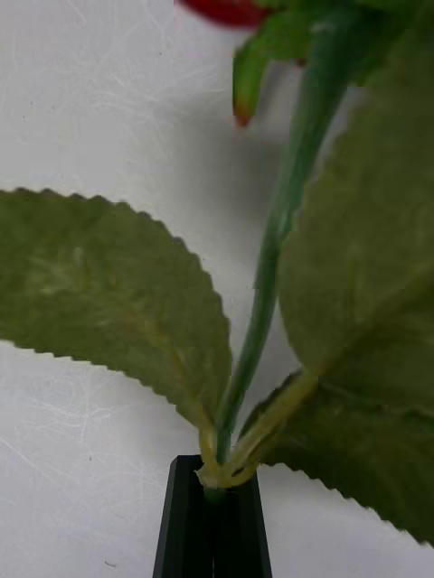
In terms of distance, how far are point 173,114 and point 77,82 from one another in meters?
0.031

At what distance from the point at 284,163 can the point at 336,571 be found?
0.140 m

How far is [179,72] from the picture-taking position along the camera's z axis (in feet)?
0.333

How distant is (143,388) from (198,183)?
70 mm

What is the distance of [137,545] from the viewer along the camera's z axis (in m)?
0.134

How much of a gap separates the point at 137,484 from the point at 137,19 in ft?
0.498

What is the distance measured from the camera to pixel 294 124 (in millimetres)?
96

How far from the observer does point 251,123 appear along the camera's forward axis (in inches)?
4.00

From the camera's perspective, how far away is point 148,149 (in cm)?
10.7

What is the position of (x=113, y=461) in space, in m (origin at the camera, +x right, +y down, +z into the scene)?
(-0.037, 0.063, 0.128)

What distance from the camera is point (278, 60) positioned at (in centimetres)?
9.2

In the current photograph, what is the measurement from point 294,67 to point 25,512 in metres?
0.180

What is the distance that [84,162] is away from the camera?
11.0 centimetres

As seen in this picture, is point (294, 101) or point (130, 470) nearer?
point (294, 101)

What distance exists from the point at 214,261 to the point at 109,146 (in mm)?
48

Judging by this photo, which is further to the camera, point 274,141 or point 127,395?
point 127,395

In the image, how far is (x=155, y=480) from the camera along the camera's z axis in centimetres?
12.7

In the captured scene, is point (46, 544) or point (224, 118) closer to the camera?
point (224, 118)

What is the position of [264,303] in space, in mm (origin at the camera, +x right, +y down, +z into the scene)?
(15, 5, 109)

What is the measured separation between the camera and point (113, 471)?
12.9 centimetres

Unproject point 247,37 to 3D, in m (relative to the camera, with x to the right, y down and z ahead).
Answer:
(0.009, -0.070, 0.097)
